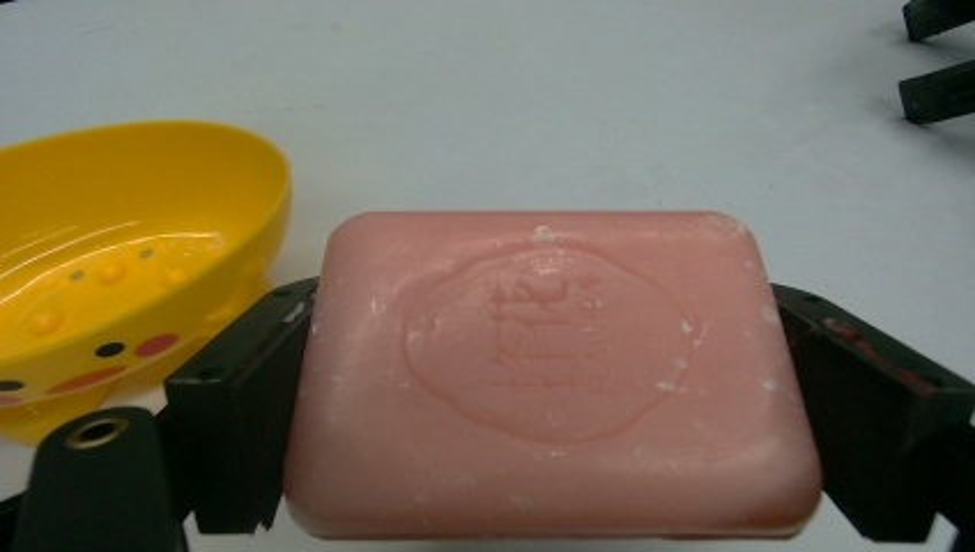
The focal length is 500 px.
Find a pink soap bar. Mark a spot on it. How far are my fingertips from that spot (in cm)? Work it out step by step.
Where the fingertips would meet: at (530, 309), depth: about 11.4 cm
Pink soap bar: at (553, 369), depth: about 7.1 cm
Forward = object depth - fingertip depth = 7.1 - 11.4 = -4.3 cm
Right of the fingertips: about 0.0 cm
Down from the fingertips: about 0.6 cm
Straight-line distance = sqrt(forward^2 + right^2 + down^2) = sqrt((-4.3)^2 + 0.0^2 + 0.6^2) = 4.3 cm
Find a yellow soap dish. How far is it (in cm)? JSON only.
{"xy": [113, 265], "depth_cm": 15.9}
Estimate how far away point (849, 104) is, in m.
0.252
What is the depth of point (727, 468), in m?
0.065
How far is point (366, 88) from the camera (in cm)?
24.9
